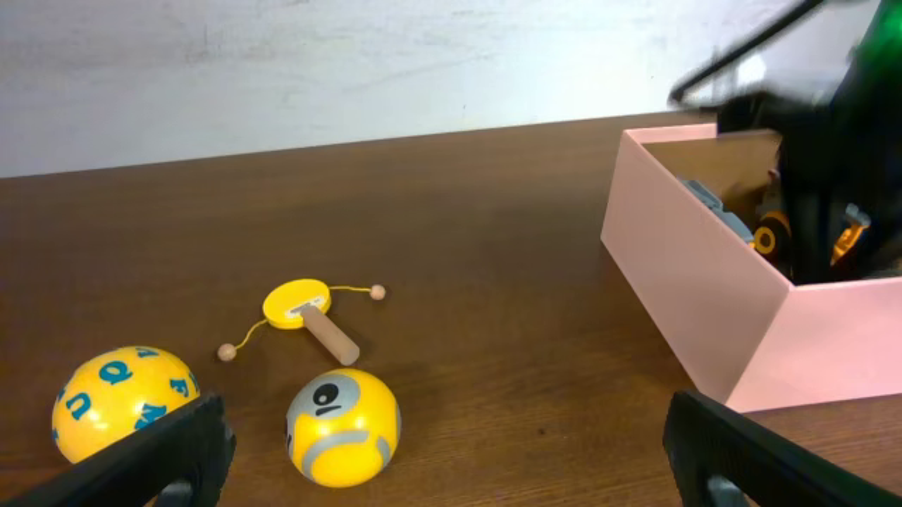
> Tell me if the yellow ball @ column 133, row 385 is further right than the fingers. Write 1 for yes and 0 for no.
0
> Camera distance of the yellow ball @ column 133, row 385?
223mm, roughly.
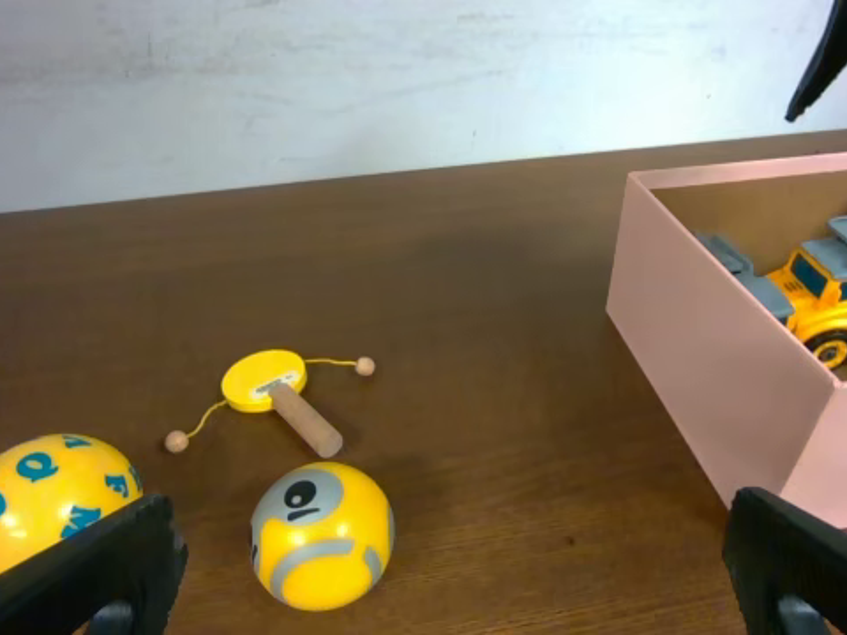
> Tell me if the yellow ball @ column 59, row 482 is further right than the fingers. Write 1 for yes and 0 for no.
0
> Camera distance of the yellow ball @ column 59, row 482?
223mm, roughly.
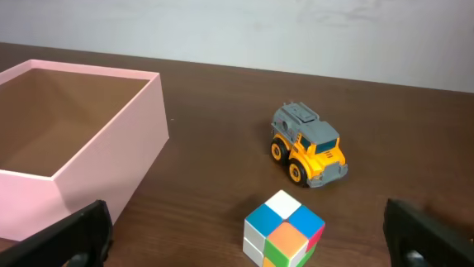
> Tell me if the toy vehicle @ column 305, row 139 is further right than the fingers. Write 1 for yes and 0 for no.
1
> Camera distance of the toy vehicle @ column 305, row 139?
306mm, roughly.
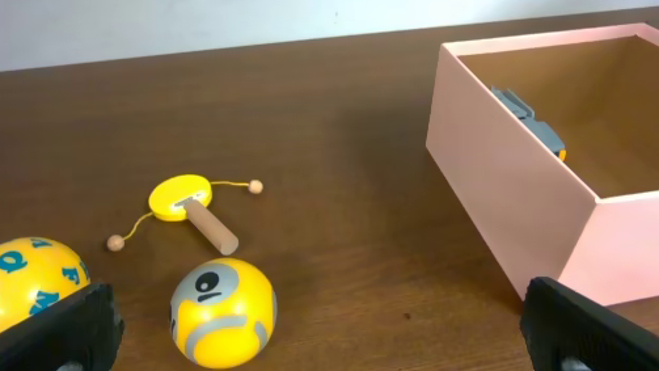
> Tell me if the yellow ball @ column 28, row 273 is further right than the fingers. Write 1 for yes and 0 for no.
0
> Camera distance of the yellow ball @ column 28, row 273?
223mm, roughly.
